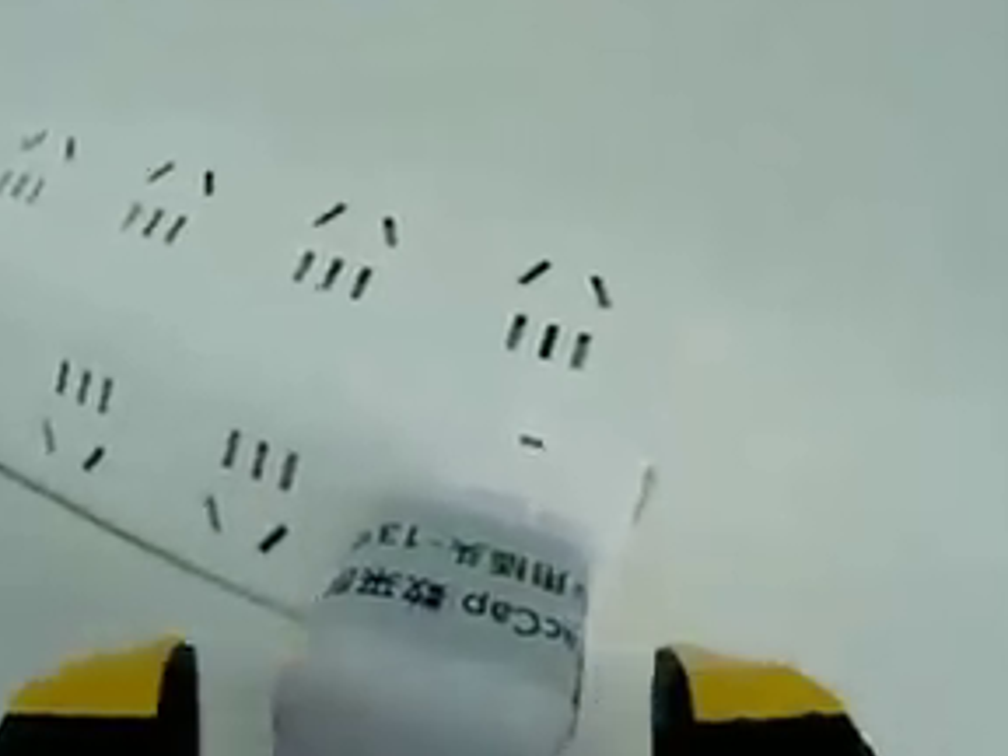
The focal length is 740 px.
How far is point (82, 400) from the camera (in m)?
0.151
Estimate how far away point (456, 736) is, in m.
0.079
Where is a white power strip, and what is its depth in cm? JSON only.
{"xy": [176, 330], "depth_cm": 14.9}
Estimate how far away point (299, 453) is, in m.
0.141
